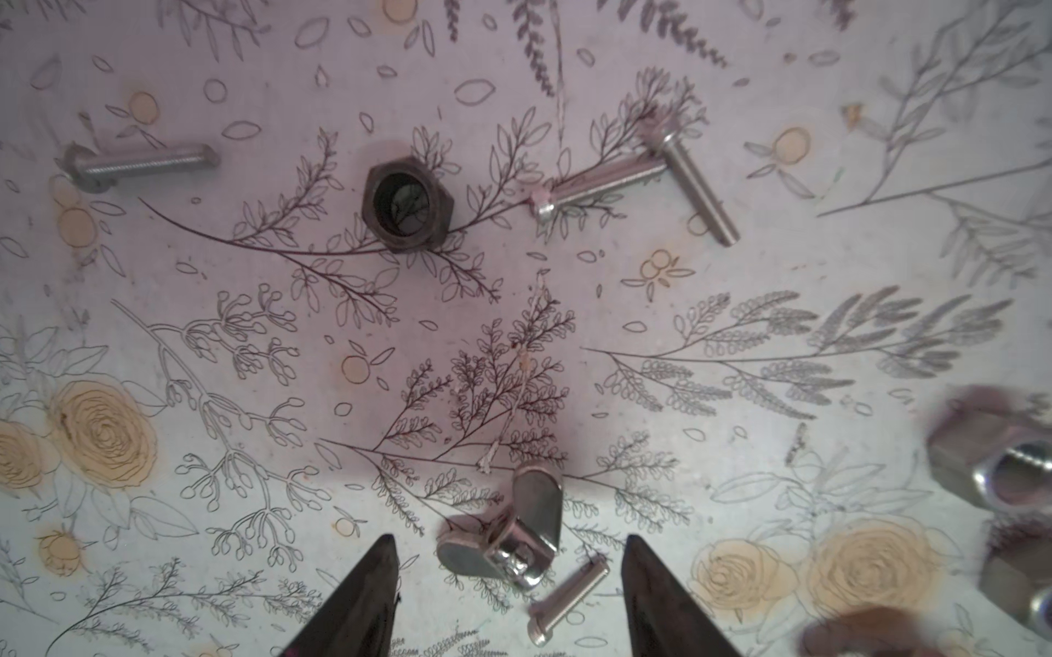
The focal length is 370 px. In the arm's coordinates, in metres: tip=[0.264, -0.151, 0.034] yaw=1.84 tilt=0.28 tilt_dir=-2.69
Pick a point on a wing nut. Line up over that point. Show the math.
Wing nut: at (500, 540)
Where the gripper would land: (518, 491)
Error right in the picture: about -0.006 m
Error up in the picture: about -0.015 m
Picture right, in the arm's axes = (cos(yaw), sin(yaw)) = (cos(1.84), sin(1.84)) = (-0.266, 0.964)
Picture up, in the arm's axes = (-sin(yaw), cos(yaw)) = (-0.964, -0.266)
Move = error right * picture right + error up * picture up = -0.006 * (-0.266, 0.964) + (-0.015) * (-0.964, -0.266) = (0.016, -0.002) m
New position = tip + move = (0.264, -0.151) + (0.016, -0.002) = (0.280, -0.153) m
Length of the move = sqrt(0.016^2 + (-0.002)^2) = 0.016 m
Lined up to begin with (within 0.02 m)? 0.016 < 0.02, so yes
